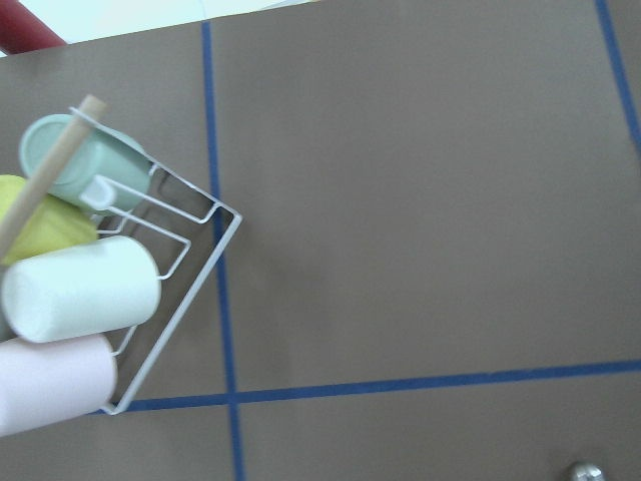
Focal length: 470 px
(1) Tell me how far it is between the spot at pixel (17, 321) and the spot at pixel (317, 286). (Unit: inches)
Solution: 9.4 inches.
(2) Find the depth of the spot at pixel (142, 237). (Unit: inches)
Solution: 18.7 inches.
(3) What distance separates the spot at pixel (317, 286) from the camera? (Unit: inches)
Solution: 17.1 inches.
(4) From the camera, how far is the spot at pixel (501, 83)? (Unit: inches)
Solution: 16.8 inches.
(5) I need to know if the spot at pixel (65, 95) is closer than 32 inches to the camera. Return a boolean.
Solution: True
